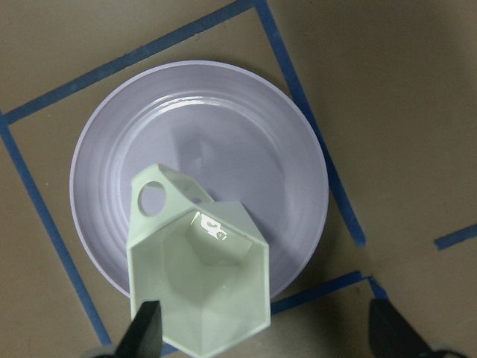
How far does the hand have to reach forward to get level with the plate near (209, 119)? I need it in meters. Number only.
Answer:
0.138
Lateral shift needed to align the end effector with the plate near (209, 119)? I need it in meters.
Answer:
left 0.038
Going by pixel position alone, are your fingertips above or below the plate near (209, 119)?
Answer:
below
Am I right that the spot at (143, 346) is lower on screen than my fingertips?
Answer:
yes
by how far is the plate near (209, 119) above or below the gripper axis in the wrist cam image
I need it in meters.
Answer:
up 0.094
